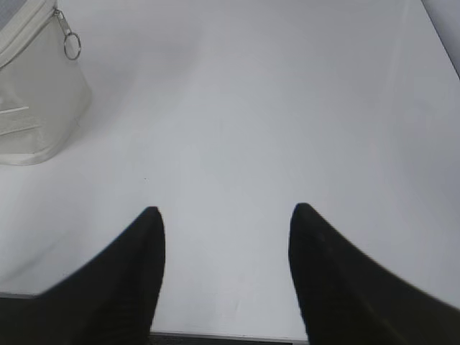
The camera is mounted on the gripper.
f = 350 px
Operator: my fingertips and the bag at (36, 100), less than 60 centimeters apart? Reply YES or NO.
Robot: YES
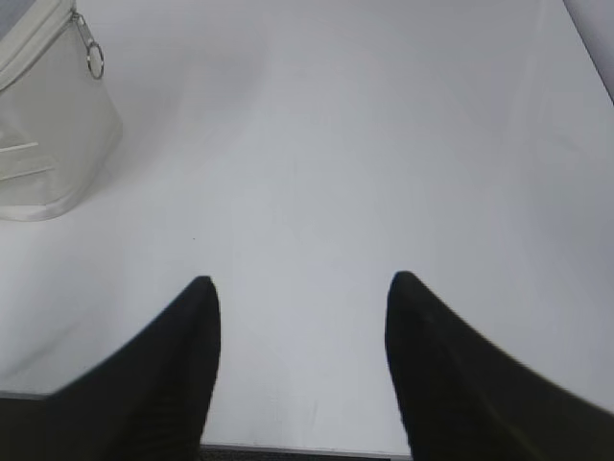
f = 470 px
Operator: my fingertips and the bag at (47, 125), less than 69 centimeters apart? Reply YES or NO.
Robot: YES
